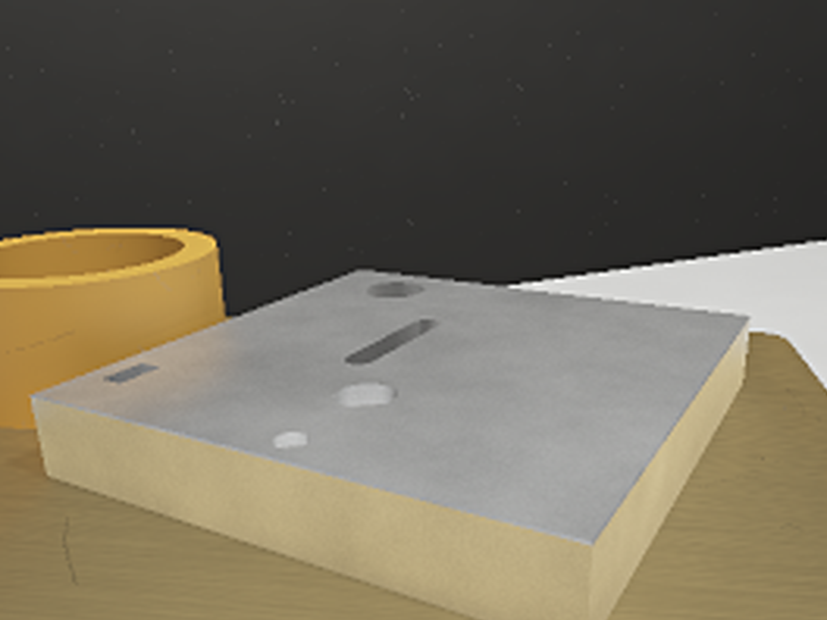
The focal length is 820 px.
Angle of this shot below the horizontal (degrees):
16
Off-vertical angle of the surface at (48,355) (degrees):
0
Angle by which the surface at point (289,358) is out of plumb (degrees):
90
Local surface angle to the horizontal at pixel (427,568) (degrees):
90
